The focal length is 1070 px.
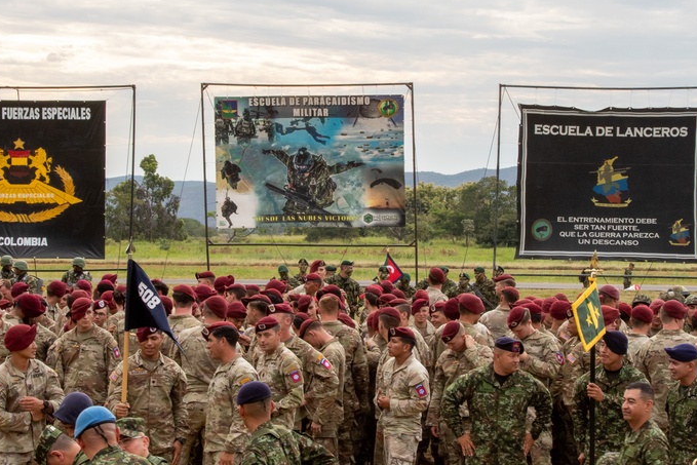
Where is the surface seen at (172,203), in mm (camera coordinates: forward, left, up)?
(62159, 10183, 1670)

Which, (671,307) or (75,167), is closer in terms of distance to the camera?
(671,307)

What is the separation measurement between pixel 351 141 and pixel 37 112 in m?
6.36

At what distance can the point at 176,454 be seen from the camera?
973 cm

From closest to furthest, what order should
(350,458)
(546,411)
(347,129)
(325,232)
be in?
(546,411) → (350,458) → (347,129) → (325,232)

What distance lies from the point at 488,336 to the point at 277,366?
2.79m

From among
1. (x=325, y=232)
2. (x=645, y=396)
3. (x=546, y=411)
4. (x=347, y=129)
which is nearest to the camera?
(x=645, y=396)

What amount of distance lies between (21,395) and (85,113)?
12.8 m

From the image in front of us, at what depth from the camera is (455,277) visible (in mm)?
35379

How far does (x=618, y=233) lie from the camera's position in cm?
2115

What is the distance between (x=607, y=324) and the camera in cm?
1164

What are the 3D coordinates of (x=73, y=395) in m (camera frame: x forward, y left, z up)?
(6.65, 1.70, -1.01)

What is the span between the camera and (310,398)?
1083 cm

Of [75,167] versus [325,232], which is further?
[325,232]

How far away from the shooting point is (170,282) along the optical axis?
34.5 m

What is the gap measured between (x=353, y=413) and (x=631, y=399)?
15.8 feet

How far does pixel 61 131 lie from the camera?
21.6 metres

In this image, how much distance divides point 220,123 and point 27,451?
12680mm

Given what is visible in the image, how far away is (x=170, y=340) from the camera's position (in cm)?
1063

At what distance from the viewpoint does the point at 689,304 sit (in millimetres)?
13092

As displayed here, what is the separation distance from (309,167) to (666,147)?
705 cm

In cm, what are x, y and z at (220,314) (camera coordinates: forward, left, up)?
(1070, 128, -82)

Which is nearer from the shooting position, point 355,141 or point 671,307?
point 671,307
